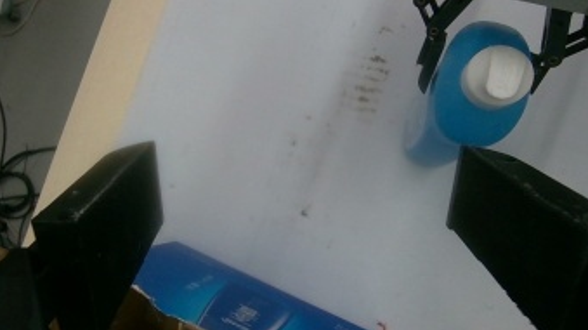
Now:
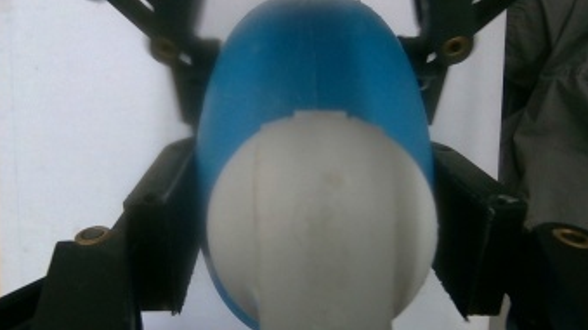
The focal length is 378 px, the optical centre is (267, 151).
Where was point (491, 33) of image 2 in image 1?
out of view
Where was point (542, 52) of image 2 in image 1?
out of view
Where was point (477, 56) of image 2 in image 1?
out of view
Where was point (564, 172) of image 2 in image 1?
out of view
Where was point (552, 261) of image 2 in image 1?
on the gripper
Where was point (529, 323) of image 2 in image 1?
on the gripper
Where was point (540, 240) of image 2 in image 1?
on the gripper
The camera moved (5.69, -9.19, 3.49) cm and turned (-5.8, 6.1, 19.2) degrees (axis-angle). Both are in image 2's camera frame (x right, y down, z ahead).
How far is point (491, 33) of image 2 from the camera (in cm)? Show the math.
In image 1: out of view, so can't triangulate
Depth by eye ≈ 33.2 cm
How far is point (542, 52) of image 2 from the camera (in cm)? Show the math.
In image 1: out of view, so can't triangulate
Depth by eye ≈ 47.0 cm
